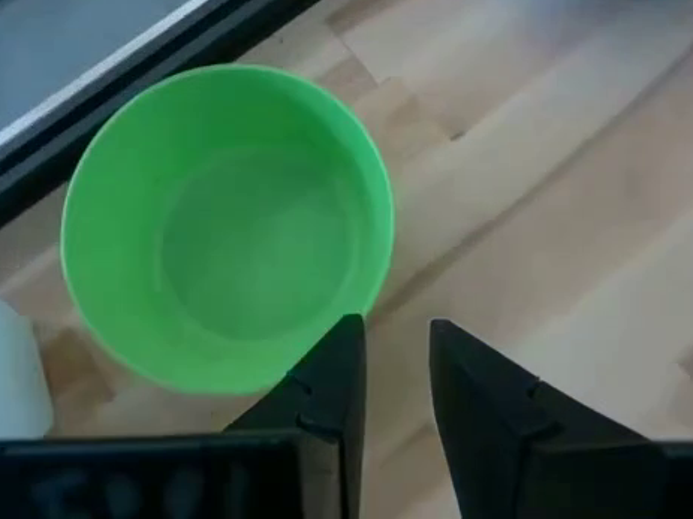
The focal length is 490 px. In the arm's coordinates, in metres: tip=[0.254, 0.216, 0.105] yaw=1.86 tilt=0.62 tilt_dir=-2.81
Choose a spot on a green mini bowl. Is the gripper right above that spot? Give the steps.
Green mini bowl: at (229, 213)
Spot straight below the gripper: (392, 361)
Error right in the picture ≈ -0.071 m
Error up in the picture ≈ 0.064 m
Picture right, in the arm's axes = (cos(yaw), sin(yaw)) = (cos(1.86), sin(1.86)) = (-0.285, 0.958)
Picture up, in the arm's axes = (-sin(yaw), cos(yaw)) = (-0.958, -0.285)
Move = error right × picture right + error up × picture up = -0.071 × (-0.285, 0.958) + 0.064 × (-0.958, -0.285) = (-0.041, -0.086) m
Target = tip + move = (0.254, 0.216) + (-0.041, -0.086) = (0.213, 0.130) m
Length of the move = √((-0.041)² + (-0.086)²) = 0.095 m
Lined up (within 0.02 m)? 0.095 ≥ 0.02, so no
